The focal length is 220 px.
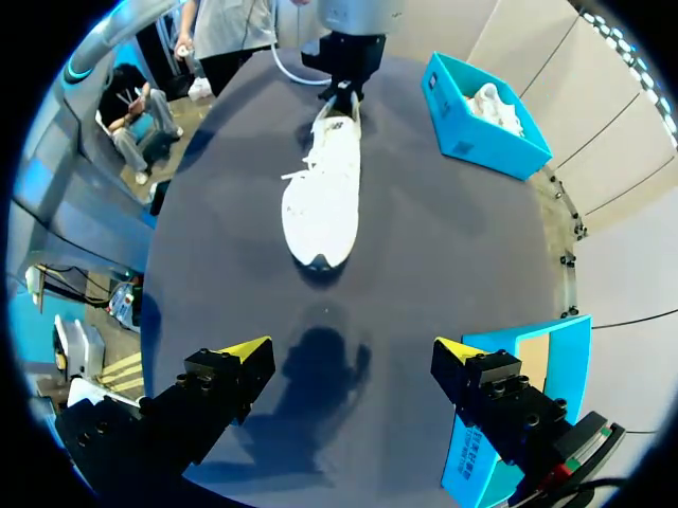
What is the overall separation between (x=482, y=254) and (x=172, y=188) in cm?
70.2

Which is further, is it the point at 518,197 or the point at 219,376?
the point at 518,197

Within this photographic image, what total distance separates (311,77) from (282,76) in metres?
0.10

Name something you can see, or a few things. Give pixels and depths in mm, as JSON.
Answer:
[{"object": "sneaker", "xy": [323, 195], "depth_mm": 286}]

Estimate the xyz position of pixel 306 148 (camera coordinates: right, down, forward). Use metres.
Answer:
(-0.101, -0.236, 0.424)

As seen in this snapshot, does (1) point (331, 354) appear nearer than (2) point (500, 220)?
Yes

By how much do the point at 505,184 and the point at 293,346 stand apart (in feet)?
2.05

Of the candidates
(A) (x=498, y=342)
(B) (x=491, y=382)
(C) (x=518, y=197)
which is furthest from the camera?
(C) (x=518, y=197)

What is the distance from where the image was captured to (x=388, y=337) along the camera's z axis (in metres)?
0.35

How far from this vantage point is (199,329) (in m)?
0.31

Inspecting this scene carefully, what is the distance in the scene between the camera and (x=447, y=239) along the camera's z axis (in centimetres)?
40.7

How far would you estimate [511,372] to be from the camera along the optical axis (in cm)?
6.4

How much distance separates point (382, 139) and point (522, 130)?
429mm

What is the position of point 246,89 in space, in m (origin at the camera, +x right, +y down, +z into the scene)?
(-0.328, -0.520, 0.469)

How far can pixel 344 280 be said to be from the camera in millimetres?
364

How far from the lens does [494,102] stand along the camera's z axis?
43.4 centimetres

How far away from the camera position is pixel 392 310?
36.1cm

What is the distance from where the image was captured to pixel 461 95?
13.73 inches
